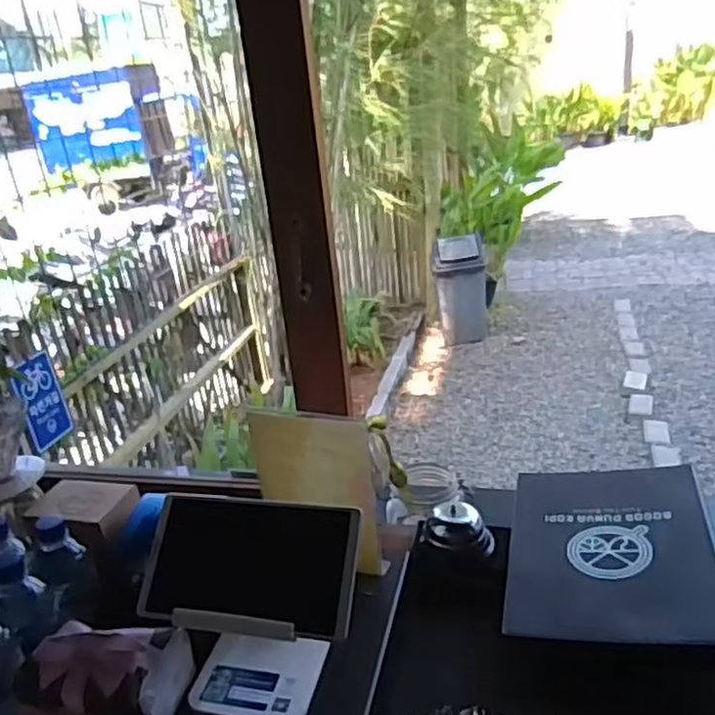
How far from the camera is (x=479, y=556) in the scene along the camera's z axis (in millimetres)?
845

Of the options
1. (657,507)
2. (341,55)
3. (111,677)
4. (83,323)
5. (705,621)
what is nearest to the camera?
(111,677)

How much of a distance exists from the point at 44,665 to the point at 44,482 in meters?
0.32

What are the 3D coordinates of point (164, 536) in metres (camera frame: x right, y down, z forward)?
(-0.194, 0.181, 0.660)

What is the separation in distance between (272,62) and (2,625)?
0.66 meters

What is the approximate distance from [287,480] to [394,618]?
0.20 m

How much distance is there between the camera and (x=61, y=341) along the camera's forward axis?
2280 mm

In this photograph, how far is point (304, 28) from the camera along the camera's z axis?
2.410 ft

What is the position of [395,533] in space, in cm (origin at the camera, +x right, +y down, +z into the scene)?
(5.3, 25.0, 94.2)

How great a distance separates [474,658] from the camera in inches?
28.57

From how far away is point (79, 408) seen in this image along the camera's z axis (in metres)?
2.38

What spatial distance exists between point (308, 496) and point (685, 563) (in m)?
0.43

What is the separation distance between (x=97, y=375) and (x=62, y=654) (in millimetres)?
1968

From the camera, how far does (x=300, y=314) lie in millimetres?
868

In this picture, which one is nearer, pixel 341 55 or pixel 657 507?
pixel 657 507

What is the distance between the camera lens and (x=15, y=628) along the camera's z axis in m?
0.67

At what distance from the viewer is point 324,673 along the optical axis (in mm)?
664

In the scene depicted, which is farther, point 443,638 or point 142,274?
point 142,274

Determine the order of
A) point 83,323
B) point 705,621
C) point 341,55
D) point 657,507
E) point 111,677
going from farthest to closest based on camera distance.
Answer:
point 341,55, point 83,323, point 657,507, point 705,621, point 111,677

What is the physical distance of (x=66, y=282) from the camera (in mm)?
2512

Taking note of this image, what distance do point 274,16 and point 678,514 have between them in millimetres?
750

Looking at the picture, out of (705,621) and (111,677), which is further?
(705,621)

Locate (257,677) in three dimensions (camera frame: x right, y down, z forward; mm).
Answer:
(-101, 324, 658)
